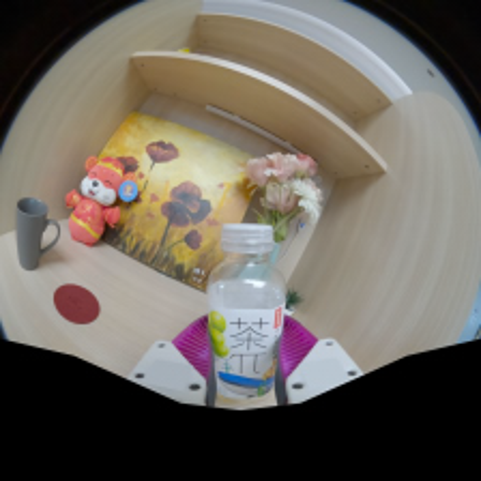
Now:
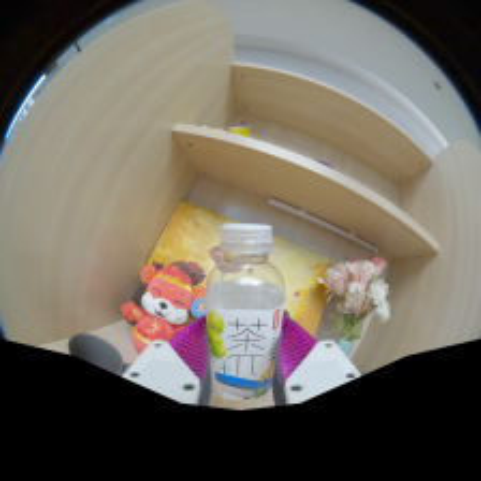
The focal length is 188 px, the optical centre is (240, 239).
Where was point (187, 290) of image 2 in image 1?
[118, 174]
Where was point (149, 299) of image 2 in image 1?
[85, 181]
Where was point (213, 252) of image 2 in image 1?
[149, 147]
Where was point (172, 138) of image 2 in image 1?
[130, 62]
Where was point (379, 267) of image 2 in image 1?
[304, 162]
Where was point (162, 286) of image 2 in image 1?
[98, 170]
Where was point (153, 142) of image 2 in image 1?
[112, 66]
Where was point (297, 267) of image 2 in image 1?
[224, 162]
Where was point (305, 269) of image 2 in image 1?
[233, 165]
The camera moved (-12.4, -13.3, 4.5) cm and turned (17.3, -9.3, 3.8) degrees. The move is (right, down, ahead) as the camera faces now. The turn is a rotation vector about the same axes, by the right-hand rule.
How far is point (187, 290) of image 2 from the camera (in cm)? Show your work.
Same point in image 1: (118, 174)
Lens distortion: too large to triangulate
Estimated depth ≈ 39.0 cm
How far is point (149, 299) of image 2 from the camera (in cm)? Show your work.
Same point in image 1: (85, 181)
Lens distortion: too large to triangulate
Estimated depth ≈ 34.3 cm
